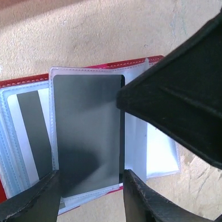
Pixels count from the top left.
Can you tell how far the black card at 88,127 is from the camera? Looks like 15.6 centimeters.
